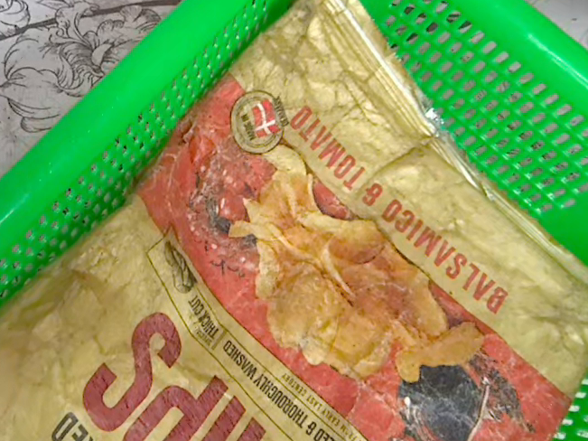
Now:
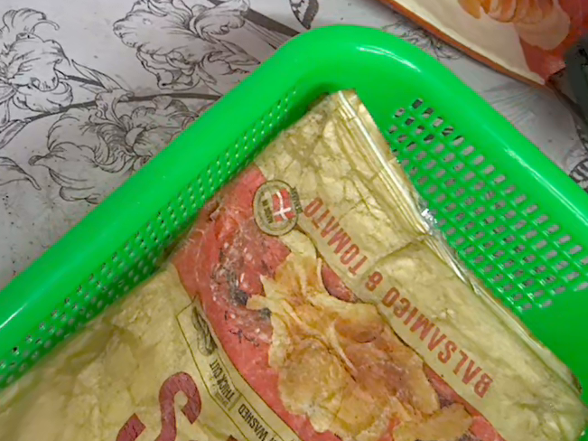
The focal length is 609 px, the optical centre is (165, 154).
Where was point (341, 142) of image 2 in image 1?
[330, 40]
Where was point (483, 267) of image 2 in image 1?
[497, 169]
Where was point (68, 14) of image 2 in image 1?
out of view
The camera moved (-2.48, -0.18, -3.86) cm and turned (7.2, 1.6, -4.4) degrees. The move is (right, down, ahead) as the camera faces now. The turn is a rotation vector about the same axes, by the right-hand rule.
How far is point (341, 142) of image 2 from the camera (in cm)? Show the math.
Same point in image 1: (330, 40)
Lens distortion: small, but non-square pixels can throw off triangulation
Depth ≈ 33.8 cm
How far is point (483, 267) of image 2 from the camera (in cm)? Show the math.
Same point in image 1: (497, 169)
Lens distortion: small, but non-square pixels can throw off triangulation
Depth ≈ 35.6 cm
